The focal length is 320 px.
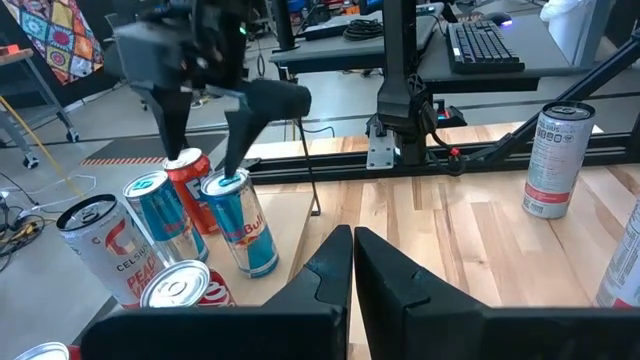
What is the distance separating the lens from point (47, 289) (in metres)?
1.782

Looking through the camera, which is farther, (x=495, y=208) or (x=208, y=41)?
(x=495, y=208)

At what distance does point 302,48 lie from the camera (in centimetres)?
100.2

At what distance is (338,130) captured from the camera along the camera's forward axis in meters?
2.793

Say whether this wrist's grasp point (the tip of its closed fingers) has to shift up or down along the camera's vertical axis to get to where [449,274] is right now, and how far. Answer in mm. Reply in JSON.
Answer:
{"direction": "down", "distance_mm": 98}

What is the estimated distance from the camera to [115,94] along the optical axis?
5.022 meters

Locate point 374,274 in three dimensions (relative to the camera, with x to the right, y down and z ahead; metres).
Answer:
(0.012, 0.021, 0.075)

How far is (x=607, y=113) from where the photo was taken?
244.3 cm

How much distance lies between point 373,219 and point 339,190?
106 millimetres

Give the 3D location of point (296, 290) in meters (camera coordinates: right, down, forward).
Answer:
(-0.005, 0.021, 0.063)

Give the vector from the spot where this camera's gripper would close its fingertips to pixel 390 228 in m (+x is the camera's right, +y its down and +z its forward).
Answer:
(0.094, 0.051, 0.390)

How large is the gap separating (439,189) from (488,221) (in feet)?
0.338

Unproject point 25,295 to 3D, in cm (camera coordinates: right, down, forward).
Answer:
(-164.7, 62.3, 177.5)

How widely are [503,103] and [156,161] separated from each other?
119.13 inches

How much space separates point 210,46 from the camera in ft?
0.816

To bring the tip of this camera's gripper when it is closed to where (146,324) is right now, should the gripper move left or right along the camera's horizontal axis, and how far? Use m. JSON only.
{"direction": "left", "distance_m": 0.029}

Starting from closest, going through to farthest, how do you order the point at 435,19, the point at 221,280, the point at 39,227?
the point at 221,280, the point at 435,19, the point at 39,227

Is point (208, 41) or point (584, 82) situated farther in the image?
point (584, 82)

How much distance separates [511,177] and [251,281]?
45.3cm

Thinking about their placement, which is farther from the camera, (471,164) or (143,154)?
(143,154)

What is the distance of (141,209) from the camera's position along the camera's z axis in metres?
0.370

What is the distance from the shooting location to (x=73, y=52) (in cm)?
473.3

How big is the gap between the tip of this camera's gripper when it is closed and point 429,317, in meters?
0.061

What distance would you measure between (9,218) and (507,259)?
3.343m

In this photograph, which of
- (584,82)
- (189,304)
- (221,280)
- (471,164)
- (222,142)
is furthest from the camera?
(222,142)

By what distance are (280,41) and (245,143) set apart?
2.647 ft

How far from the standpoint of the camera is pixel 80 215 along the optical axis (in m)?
0.308
